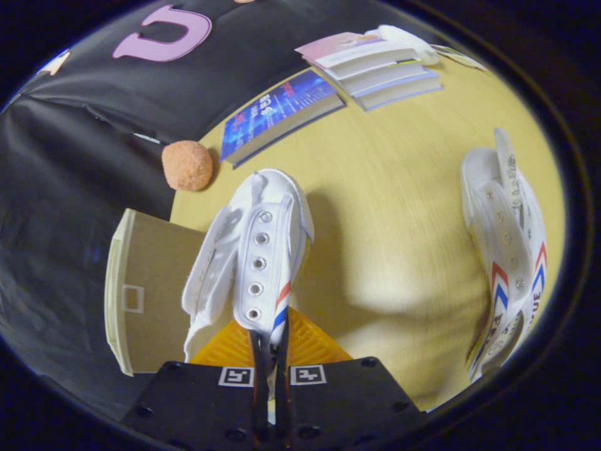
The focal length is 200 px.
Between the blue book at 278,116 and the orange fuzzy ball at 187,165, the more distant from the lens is the orange fuzzy ball.
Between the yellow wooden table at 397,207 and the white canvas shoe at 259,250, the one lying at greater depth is the yellow wooden table.
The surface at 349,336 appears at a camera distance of 7.3 inches.
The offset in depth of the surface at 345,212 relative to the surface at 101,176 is -8.8 inches.
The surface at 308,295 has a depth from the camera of 8.9 inches.
